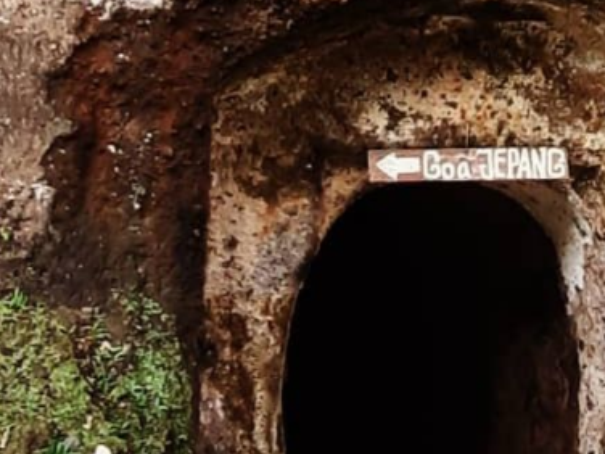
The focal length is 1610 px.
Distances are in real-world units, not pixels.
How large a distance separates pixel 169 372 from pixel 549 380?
2116 millimetres

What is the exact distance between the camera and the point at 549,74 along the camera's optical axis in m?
4.71

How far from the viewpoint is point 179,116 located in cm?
418

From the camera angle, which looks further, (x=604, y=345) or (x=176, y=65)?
(x=604, y=345)

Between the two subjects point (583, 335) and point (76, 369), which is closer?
point (76, 369)

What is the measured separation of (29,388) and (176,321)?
485 mm

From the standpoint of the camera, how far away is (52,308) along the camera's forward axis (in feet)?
13.1

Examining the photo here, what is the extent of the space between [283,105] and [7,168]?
92cm

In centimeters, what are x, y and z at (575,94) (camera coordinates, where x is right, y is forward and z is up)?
(80, 471, 39)

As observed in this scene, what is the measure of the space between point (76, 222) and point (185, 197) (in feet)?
0.98

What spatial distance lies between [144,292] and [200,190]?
1.05ft

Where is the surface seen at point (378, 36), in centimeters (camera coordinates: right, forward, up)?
(22, 455, 54)

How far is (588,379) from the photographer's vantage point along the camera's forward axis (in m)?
5.16

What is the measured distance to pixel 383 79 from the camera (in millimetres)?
4686

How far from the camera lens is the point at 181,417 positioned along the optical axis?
157 inches

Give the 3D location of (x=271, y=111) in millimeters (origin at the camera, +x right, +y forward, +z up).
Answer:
(-89, 4599, 327)

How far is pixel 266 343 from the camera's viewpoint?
15.1 feet

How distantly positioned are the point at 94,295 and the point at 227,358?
25.6 inches

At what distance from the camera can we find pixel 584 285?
510cm

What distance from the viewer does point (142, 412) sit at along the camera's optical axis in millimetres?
3940
